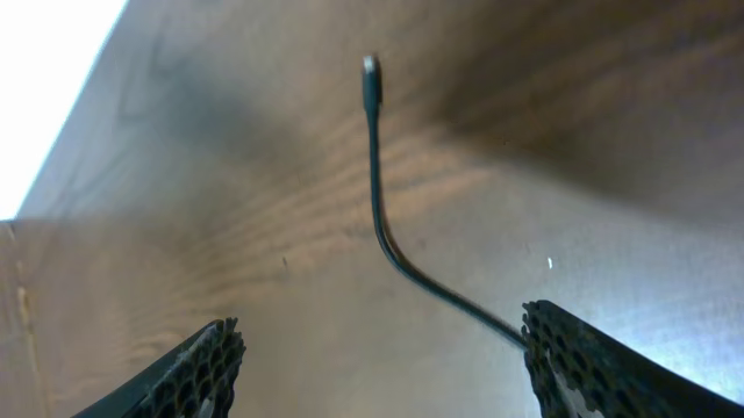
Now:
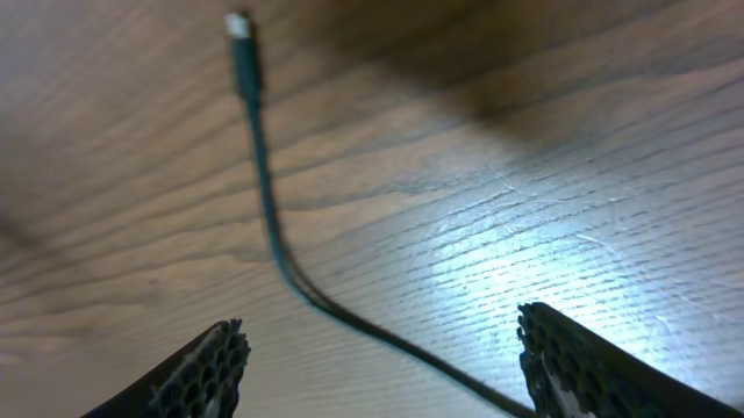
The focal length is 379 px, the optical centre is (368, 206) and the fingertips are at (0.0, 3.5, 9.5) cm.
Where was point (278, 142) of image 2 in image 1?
[387, 140]
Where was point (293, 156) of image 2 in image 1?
[397, 149]
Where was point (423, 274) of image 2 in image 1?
[487, 246]
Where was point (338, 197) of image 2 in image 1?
[426, 178]
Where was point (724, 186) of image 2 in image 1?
out of view
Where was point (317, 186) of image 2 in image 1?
[412, 170]
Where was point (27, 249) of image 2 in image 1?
[204, 240]
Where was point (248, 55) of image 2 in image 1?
[373, 81]
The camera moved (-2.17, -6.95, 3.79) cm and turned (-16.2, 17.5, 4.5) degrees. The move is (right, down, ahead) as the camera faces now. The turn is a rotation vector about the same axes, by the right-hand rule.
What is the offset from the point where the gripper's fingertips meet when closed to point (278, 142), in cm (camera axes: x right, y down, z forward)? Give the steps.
Same point in image 1: (387, 140)
Lens distortion: small
Without the rotation = (387, 140) rotated by (16.2, -17.5, -4.5) degrees = (254, 18)
Parallax in y = 18 - 142 = -124 px
Pixels from centre = 18 - 206 = -188 px
Depth = (focal length * move down - pixels from centre * move ahead) / parallax = (379 * (-6.95) - (-188) * 3.79) / (-124) = (-2634.05 - (-712.52)) / (-124) = -1921.53 / (-124) = 15.5 cm
Right of the camera = (x - centre x) * depth / focal length = (278 - 368) * 15.5 / 379 = -3.7 cm
Down from the camera = (y - centre y) * depth / focal length = (142 - 206) * 15.5 / 379 = -2.6 cm
From the fingertips = (right, down, depth) - fingertips = (-3.7, -2.6, 15.5) - (0.0, 3.5, 9.5) = (-3.7, -6.1, 6.0) cm
Between the fingers? no
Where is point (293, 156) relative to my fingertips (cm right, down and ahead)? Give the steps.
Same point in image 1: (397, 149)
Lens distortion: small
Without the rotation = (397, 149) rotated by (16.2, -17.5, -4.5) degrees = (266, 30)
Parallax in y = 30 - 156 = -126 px
Pixels from centre = 30 - 206 = -176 px
Depth = (focal length * move down - pixels from centre * move ahead) / parallax = (379 * (-6.95) - (-176) * 3.79) / (-126) = (-2634.05 - (-667.04)) / (-126) = -1967.01 / (-126) = 15.6 cm
Right of the camera = (x - centre x) * depth / focal length = (293 - 368) * 15.6 / 379 = -3.1 cm
Down from the camera = (y - centre y) * depth / focal length = (156 - 206) * 15.6 / 379 = -2.1 cm
From the fingertips = (right, down, depth) - fingertips = (-3.1, -2.1, 15.6) - (0.0, 3.5, 9.5) = (-3.1, -5.6, 6.1) cm
Between the fingers? no
